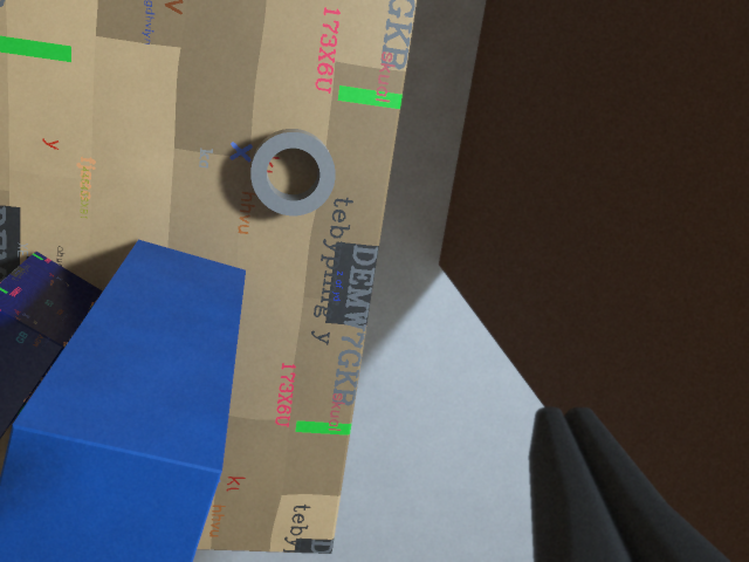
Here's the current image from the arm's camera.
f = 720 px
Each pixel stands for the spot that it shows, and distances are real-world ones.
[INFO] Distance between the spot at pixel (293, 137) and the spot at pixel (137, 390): 20 cm
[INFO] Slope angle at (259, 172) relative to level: 0°
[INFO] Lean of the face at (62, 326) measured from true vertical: 0°
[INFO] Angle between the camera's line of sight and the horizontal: 70°
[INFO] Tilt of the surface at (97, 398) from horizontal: 90°
